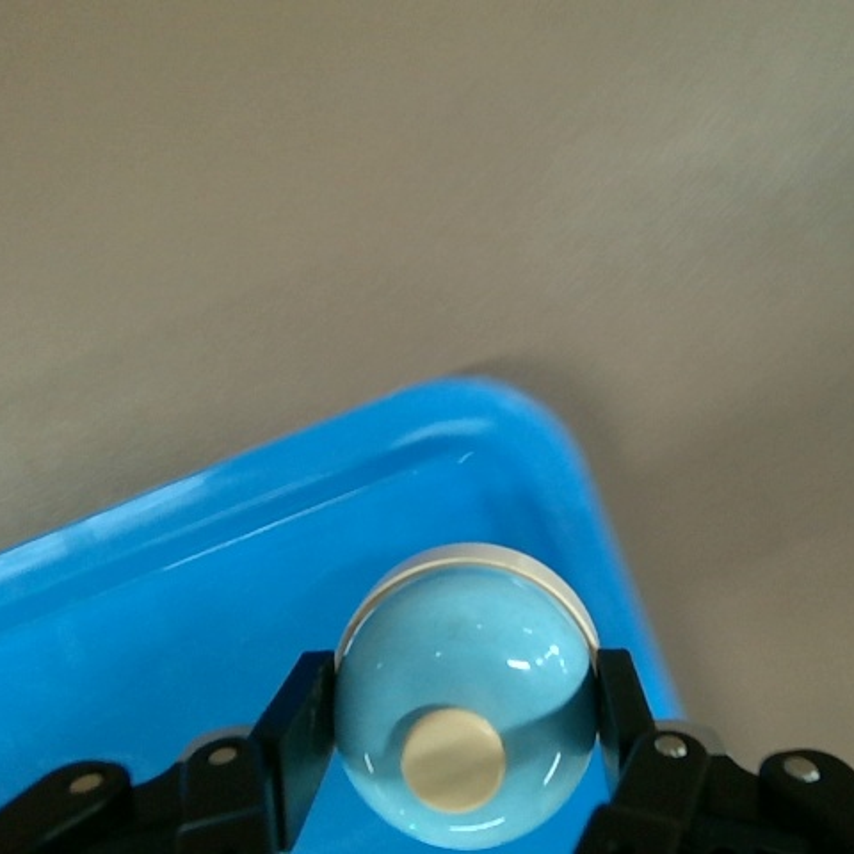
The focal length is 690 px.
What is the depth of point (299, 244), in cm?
20.9
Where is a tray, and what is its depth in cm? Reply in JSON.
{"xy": [139, 630], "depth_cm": 21.6}
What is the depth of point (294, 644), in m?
0.220
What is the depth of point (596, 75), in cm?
20.8
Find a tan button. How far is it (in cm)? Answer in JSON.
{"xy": [452, 751], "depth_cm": 12.8}
